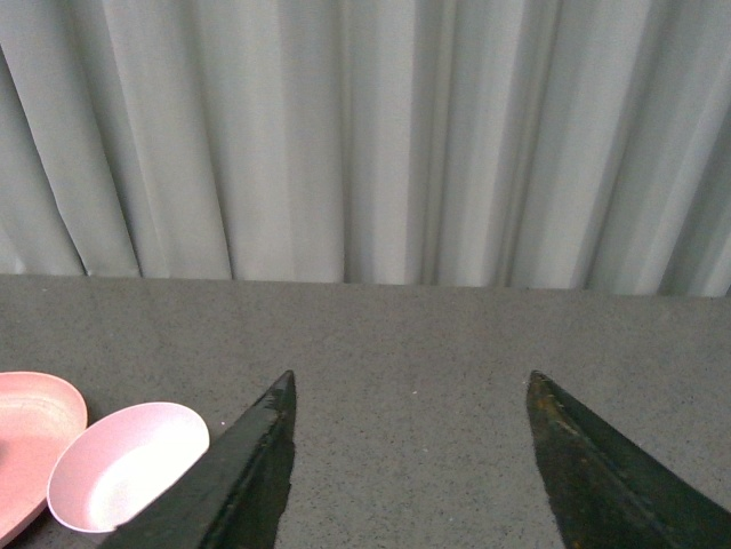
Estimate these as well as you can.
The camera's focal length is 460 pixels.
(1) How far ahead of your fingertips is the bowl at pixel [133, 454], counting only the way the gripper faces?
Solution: In the gripper's forward direction, the gap from the tips to the bowl at pixel [133, 454] measures 0.202 m.
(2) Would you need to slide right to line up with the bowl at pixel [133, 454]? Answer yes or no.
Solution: No.
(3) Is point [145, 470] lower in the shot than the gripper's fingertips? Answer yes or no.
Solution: Yes.
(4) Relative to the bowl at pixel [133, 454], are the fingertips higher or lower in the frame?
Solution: In the frame, the fingertips appear higher than the bowl at pixel [133, 454].
